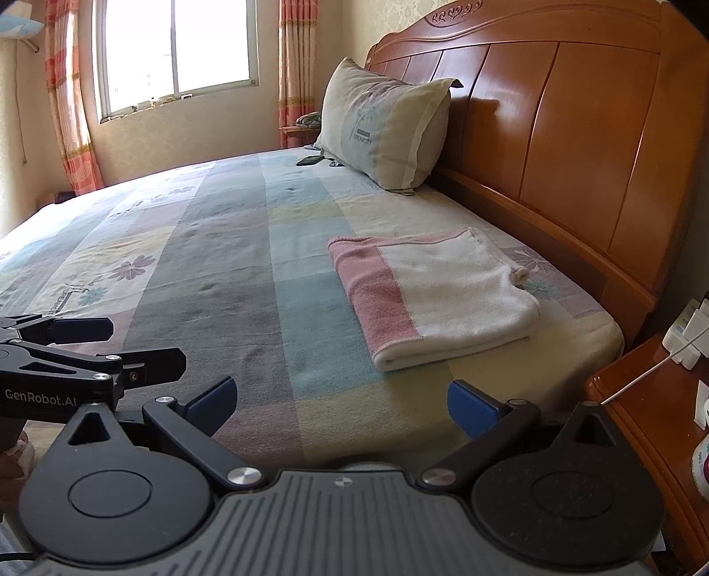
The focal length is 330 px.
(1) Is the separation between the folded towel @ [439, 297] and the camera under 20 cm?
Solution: No
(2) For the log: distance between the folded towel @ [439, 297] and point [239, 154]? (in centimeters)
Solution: 254.4 cm
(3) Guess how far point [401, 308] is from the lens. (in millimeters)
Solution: 390 mm
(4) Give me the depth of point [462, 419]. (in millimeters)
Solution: 113 mm
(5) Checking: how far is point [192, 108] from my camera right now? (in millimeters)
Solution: 2108 mm
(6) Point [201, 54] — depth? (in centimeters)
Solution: 192.3 cm
